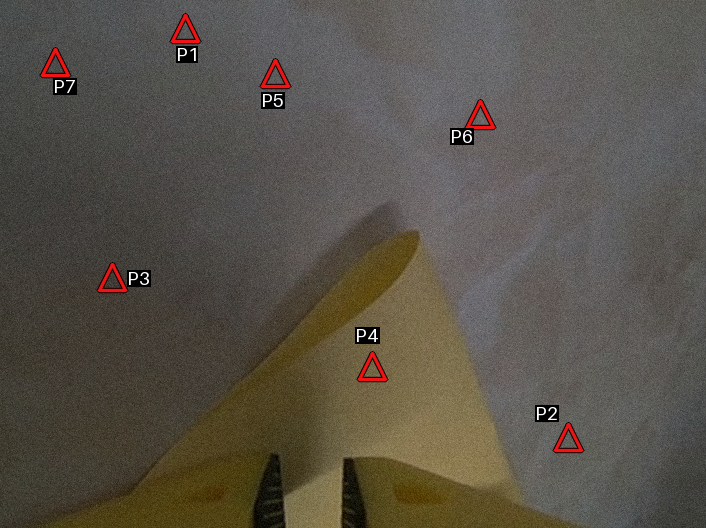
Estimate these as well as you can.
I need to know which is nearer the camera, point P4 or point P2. Point P4.
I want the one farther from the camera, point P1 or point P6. Point P6.
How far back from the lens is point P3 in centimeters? 7.3 cm.
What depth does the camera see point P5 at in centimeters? 8.0 cm.
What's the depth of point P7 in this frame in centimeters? 6.3 cm.
